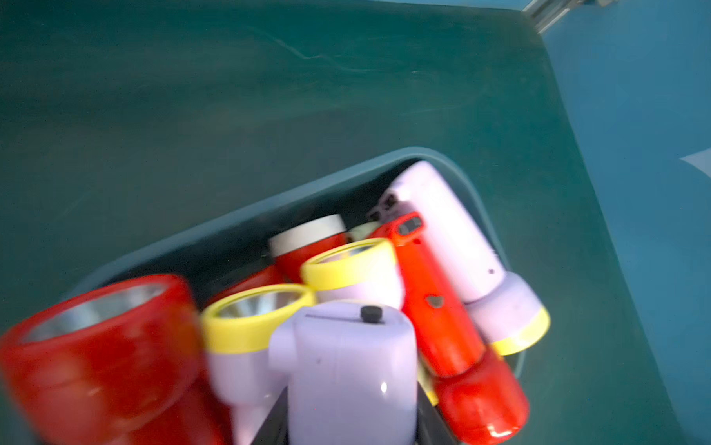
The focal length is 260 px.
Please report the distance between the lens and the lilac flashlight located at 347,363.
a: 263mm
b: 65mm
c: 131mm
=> b
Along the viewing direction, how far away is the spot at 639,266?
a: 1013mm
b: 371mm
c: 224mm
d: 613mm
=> b
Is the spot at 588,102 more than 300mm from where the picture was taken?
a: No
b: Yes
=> b
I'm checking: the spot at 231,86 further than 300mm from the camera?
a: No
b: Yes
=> a
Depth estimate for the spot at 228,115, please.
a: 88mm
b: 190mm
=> b
